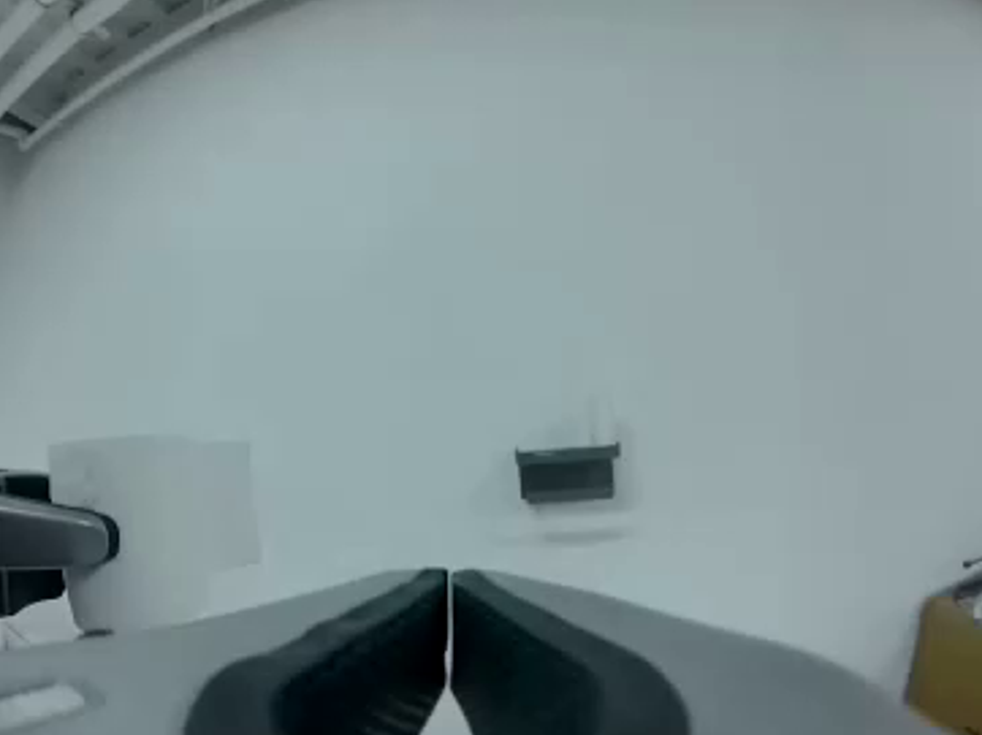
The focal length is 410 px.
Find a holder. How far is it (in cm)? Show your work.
Location: (568, 473)
Edges: (520, 478), (615, 471)
Span in the image = √((615 - 520)² + (478 - 471)²) = 95 px
Actual span ≈ 17.1 cm
Distance = focal length · actual span / span in the image = 410 · 17.1 / 95 = 73.8 cm
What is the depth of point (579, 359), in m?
0.740
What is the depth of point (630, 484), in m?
0.698
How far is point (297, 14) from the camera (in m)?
1.010
